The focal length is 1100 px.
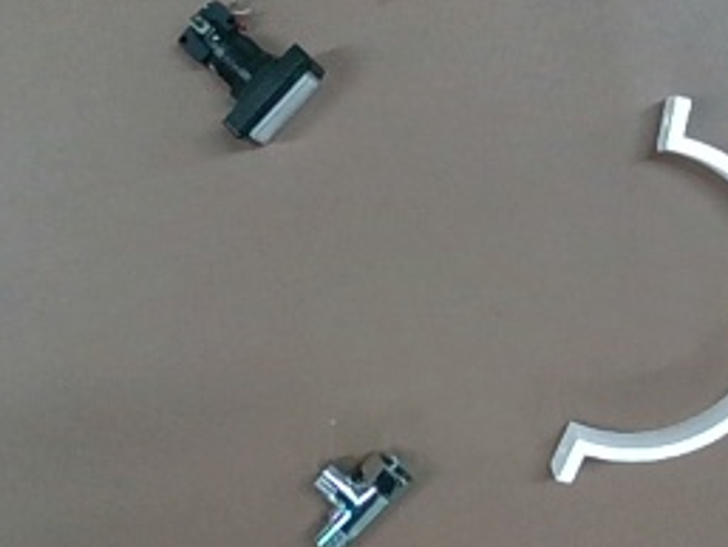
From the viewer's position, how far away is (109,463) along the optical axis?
22.12 inches

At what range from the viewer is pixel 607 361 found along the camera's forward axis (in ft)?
1.781

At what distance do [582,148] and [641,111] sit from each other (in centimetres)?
3.3

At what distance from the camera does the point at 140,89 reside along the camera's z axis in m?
0.542

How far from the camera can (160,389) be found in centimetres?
55.7

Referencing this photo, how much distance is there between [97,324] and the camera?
0.555m

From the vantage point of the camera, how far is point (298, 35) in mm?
535

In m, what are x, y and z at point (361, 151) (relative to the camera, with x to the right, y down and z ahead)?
(-0.001, -0.058, 0.539)

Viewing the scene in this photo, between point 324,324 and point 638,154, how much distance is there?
0.175m

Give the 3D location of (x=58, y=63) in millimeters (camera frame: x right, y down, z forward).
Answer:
(-146, -100, 543)

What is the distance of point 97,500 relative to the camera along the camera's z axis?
564mm

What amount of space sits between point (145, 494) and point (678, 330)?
283mm

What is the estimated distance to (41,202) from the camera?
550 millimetres

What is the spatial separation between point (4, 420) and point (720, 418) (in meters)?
0.359

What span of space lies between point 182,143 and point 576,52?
194 mm

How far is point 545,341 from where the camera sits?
54.4 cm

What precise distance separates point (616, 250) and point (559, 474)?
4.49 inches

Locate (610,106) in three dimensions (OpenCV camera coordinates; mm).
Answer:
(119, -80, 531)
